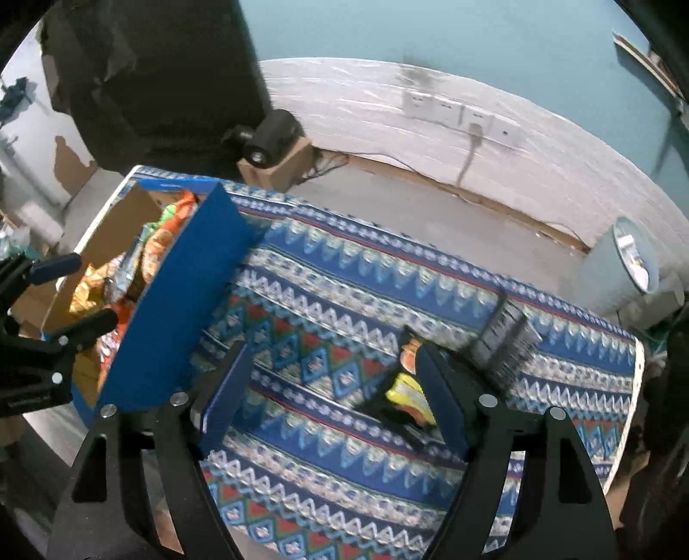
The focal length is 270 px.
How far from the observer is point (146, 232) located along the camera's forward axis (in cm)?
27.9

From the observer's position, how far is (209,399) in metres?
0.07

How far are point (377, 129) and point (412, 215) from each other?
0.30 m

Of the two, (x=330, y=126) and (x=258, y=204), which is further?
(x=330, y=126)

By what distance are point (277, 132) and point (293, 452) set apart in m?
0.88

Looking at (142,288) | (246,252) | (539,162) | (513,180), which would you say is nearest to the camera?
(142,288)

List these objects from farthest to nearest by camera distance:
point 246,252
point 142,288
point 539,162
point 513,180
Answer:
point 513,180 → point 539,162 → point 246,252 → point 142,288

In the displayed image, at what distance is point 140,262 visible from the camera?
0.25 m

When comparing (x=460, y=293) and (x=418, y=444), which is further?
(x=460, y=293)

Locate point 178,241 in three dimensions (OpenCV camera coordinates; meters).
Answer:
(-0.153, -0.037, 0.228)

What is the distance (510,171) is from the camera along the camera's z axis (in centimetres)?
61.3

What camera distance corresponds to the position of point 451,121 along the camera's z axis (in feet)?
1.94

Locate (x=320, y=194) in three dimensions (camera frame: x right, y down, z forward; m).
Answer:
(-0.046, -0.291, 0.883)

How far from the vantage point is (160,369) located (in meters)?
0.23

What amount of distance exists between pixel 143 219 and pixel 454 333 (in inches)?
19.77

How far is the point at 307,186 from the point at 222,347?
75.2 centimetres

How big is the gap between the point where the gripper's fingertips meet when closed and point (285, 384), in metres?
0.17

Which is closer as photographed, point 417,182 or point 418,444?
point 418,444

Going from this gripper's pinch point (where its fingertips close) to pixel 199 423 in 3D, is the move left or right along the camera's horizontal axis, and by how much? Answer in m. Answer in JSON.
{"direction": "left", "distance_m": 0.041}

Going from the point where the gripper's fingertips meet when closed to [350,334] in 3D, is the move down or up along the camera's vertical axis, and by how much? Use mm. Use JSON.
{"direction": "down", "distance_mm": 24}

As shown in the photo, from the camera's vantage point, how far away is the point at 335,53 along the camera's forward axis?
0.55 m

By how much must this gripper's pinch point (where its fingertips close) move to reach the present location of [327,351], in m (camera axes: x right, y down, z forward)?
(-0.008, 0.042, 0.152)

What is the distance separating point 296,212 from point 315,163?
70.2cm

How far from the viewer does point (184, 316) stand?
258mm

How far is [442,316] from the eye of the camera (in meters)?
0.28

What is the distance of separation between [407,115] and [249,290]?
67.9 centimetres

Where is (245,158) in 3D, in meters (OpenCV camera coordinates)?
(-0.297, -0.406, 0.798)
